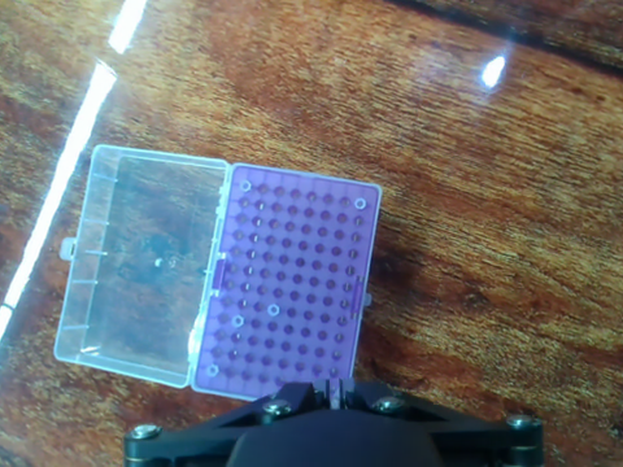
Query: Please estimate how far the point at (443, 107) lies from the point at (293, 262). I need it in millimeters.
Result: It's about 136mm.
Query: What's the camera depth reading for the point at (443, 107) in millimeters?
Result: Somewhere near 354mm.
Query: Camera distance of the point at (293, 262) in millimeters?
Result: Somewhere near 311mm.
